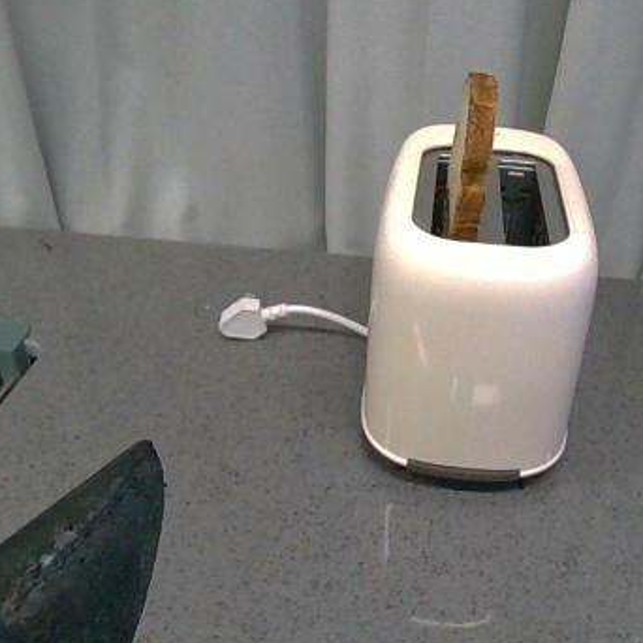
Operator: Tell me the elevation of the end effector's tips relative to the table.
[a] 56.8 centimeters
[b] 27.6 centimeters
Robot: b
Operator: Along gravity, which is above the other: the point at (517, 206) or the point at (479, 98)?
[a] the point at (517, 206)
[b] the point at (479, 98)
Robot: b
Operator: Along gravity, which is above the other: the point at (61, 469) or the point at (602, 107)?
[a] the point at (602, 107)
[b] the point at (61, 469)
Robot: a
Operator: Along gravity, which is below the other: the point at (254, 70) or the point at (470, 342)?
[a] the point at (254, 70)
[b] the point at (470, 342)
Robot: b
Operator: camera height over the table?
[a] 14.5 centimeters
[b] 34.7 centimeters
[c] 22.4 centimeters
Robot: b
